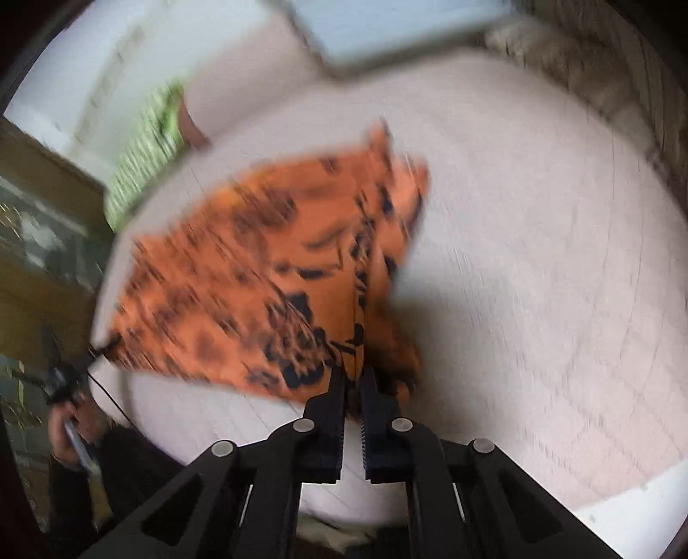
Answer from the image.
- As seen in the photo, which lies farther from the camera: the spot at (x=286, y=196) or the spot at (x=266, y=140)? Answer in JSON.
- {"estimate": "spot at (x=266, y=140)"}
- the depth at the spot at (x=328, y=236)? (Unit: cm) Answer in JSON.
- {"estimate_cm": 23.2}
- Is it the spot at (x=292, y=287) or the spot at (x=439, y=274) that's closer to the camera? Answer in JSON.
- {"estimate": "spot at (x=439, y=274)"}
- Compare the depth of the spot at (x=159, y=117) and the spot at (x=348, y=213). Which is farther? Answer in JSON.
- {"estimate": "spot at (x=159, y=117)"}
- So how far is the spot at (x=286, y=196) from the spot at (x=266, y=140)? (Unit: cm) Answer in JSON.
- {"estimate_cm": 24.5}
